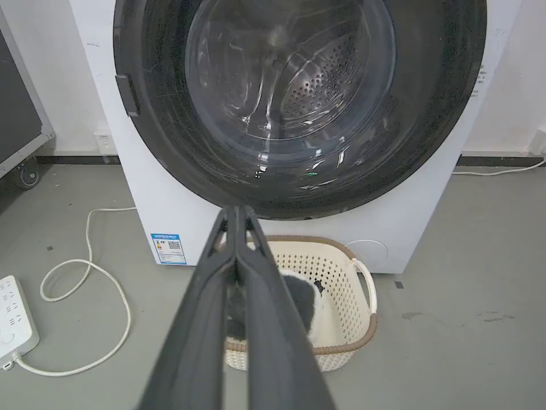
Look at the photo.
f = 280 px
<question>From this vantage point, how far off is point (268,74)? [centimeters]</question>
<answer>I'd estimate 44.7 centimeters.</answer>
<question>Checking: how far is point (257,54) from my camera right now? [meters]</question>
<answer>It's about 0.425 meters away.</answer>
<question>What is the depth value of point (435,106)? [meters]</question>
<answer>About 0.393 meters from the camera.</answer>
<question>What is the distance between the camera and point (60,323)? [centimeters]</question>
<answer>58.7 centimeters, roughly.</answer>
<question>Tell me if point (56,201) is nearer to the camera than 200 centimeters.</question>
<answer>yep</answer>
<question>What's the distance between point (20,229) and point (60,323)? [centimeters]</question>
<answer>Somewhere around 46.0 centimeters.</answer>
